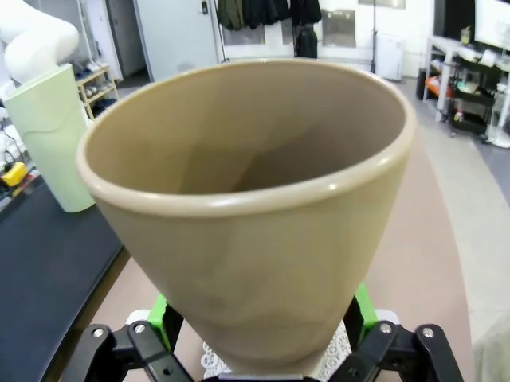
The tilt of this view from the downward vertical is 51 deg.
